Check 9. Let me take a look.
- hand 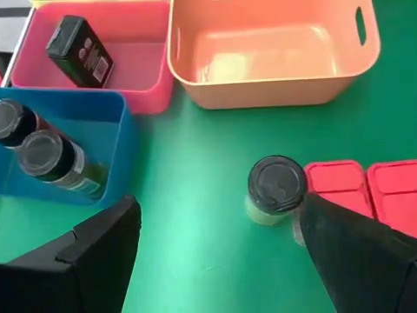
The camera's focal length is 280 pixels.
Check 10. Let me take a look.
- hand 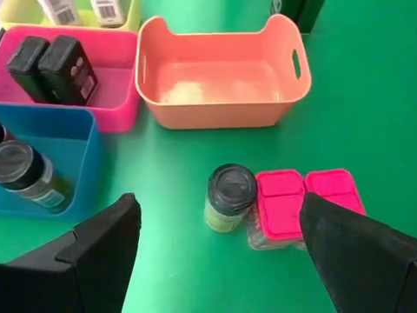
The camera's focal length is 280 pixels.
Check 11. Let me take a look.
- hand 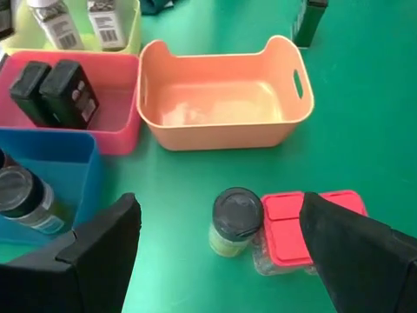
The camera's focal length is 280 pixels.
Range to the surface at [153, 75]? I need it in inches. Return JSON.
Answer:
{"result_in": 15.7}
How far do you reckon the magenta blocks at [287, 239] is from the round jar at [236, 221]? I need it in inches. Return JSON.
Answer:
{"result_in": 2.2}
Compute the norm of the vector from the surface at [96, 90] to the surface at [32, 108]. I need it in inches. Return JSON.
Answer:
{"result_in": 4.4}
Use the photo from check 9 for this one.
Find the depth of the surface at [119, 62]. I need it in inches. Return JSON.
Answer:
{"result_in": 15.7}
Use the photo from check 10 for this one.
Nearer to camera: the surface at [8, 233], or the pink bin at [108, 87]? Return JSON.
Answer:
{"result": "surface at [8, 233]"}
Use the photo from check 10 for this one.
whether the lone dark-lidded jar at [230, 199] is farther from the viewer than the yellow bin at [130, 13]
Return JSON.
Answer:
{"result": false}
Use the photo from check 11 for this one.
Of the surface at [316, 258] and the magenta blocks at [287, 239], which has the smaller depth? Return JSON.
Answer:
{"result": "surface at [316, 258]"}
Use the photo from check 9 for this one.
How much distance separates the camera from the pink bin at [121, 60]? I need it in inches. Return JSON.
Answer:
{"result_in": 15.8}
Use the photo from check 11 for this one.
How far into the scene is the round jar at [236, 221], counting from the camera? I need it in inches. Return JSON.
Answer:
{"result_in": 9.4}
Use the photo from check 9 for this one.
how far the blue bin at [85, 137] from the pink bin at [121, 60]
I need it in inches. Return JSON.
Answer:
{"result_in": 4.9}
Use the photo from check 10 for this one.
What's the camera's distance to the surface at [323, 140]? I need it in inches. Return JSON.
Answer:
{"result_in": 15.9}
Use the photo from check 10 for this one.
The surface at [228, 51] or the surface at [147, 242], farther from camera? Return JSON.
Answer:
{"result": "surface at [228, 51]"}
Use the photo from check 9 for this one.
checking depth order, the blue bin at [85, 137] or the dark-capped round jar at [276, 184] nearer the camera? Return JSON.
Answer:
{"result": "dark-capped round jar"}
